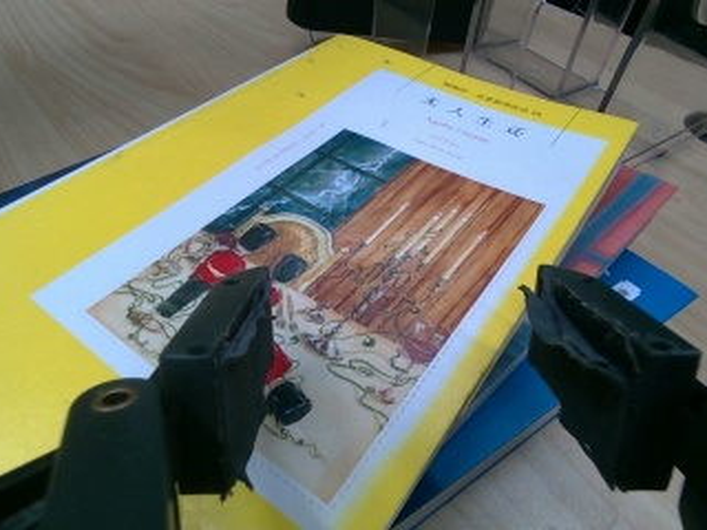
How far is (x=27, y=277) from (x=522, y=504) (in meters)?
0.166

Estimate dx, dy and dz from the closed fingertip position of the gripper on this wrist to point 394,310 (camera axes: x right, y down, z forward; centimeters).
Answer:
(0.0, 0.5, 1.2)

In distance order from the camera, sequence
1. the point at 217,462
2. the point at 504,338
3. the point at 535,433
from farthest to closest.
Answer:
the point at 535,433 → the point at 504,338 → the point at 217,462

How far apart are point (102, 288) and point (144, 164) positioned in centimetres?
5.5

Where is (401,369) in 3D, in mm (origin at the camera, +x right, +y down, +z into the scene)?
(11, 25, 112)

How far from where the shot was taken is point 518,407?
0.141 m

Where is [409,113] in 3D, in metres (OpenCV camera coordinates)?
(0.022, -0.059, 0.188)

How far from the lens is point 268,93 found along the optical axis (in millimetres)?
200

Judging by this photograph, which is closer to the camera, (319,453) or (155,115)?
(319,453)

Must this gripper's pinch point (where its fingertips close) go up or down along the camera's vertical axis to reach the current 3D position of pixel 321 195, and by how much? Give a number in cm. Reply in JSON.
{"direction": "up", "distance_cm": 2.9}

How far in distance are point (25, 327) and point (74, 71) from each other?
266 millimetres

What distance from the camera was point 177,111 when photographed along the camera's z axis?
0.973ft

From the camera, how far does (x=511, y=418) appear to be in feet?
0.456

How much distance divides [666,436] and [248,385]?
0.203 feet

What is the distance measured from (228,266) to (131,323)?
2.9cm

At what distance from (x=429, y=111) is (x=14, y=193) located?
0.158 meters

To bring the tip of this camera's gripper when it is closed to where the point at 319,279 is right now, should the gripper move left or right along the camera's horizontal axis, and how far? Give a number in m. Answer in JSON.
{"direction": "left", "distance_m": 0.020}

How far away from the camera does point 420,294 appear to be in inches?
5.02

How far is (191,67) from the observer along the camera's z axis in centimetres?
33.5

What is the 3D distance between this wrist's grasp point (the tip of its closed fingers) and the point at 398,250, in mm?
29

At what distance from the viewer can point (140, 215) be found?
0.152 metres

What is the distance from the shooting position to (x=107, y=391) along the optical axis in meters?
0.064

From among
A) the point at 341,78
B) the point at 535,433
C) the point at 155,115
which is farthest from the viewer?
the point at 155,115

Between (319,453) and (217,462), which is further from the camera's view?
(319,453)

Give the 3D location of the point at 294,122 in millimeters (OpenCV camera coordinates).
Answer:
(-22, -55, 185)

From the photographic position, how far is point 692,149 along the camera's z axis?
29.6 centimetres
